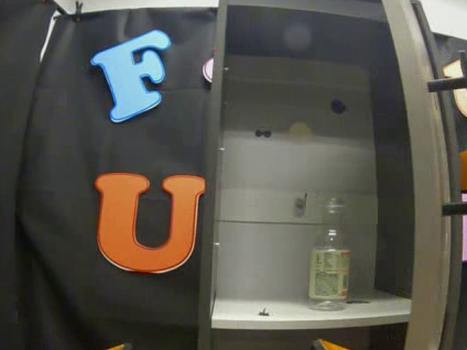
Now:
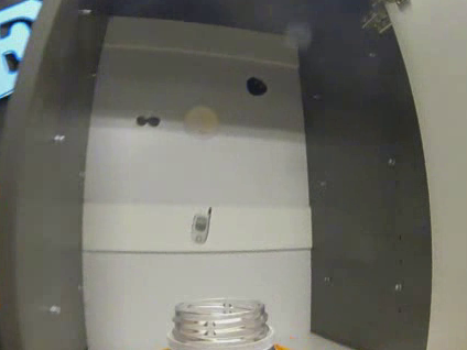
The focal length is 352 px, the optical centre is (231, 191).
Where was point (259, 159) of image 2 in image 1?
[341, 160]
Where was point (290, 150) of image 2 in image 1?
[363, 153]
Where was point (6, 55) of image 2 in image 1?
[142, 77]
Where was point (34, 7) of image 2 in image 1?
[162, 38]
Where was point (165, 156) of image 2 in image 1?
[277, 158]
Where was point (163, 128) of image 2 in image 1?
[273, 138]
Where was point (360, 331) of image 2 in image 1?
[403, 278]
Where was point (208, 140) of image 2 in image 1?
[306, 146]
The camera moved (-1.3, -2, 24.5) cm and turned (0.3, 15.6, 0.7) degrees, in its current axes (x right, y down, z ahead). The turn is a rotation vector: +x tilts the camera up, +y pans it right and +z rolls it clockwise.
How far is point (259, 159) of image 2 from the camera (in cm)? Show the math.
Match in image 1: (341, 160)
Lens distortion: too large to triangulate
Depth ≈ 53.5 cm
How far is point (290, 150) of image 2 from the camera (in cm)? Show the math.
Match in image 1: (363, 153)
Lens distortion: too large to triangulate
Depth ≈ 55.1 cm
